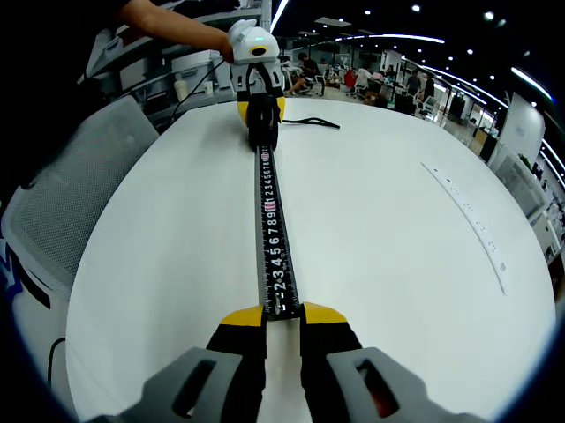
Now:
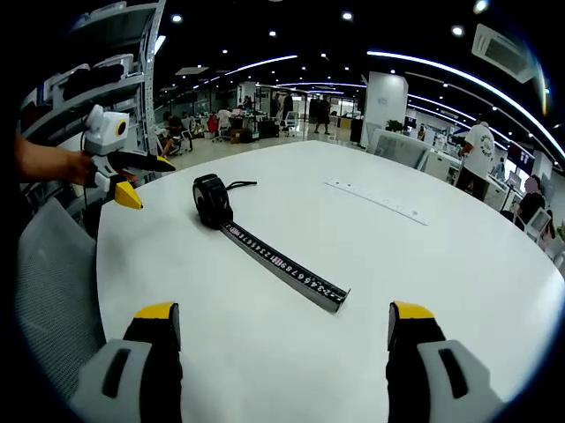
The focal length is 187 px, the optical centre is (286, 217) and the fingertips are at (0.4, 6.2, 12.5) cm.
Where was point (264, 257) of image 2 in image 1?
[262, 194]
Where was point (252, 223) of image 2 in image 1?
[302, 161]
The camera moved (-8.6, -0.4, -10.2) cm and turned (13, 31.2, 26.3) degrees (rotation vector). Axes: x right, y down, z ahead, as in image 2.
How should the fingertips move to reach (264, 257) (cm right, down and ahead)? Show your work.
In image 1: (262, 194)
Lens distortion: small
Without the rotation = (262, 194) rotated by (-13, -31.2, -26.3) degrees = (141, 281)
Parallax in x = 141 − 264 = -123 px
Pixels from centre = 141 − 286 = -145 px
Depth = (focal length × move right − pixels from centre × move ahead) / parallax = (187 × (-8.6) − (-145) × (-10.2)) / (-123) = (-1608.2 − 1479) / (-123) = -3087.2 / (-123) = 25.1 cm
Right of the camera = (x − centre x) × depth / focal length = (264 − 286) × 25.1 / 187 = -3.0 cm
Down from the camera = (y − centre y) × depth / focal length = (257 − 217) × 25.1 / 187 = 5.4 cm
Offset = (right, down, depth) − fingertips = (-3.0, 5.4, 25.1) − (0.4, 6.2, 12.5) = (-3.4, -0.8, 12.6) cm
Between the fingers? no
